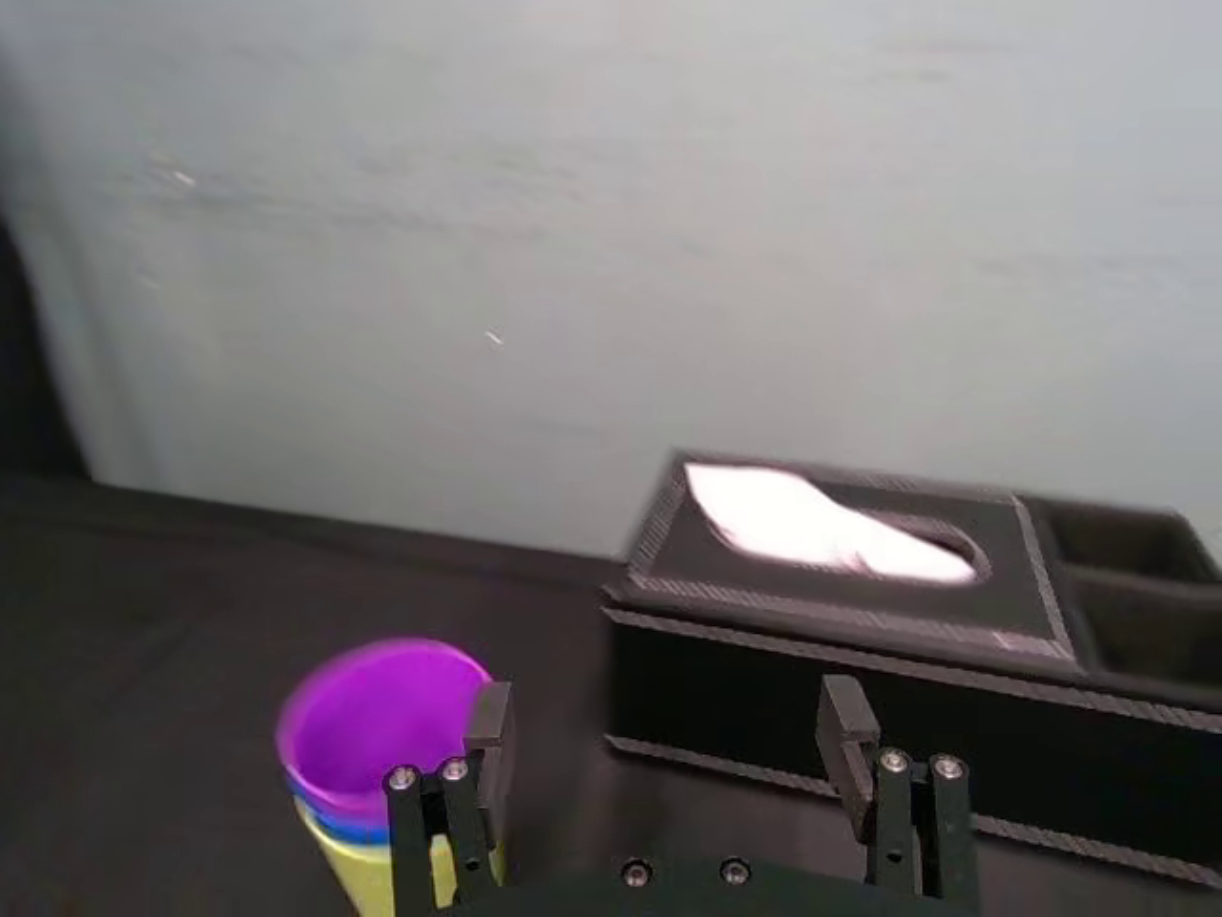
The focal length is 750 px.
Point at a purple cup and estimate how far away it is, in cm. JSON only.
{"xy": [392, 702], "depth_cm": 25.8}
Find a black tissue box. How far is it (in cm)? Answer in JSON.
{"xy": [1066, 669], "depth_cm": 25.4}
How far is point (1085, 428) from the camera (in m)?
0.603
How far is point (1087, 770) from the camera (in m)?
0.269
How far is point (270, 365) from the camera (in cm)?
80.6
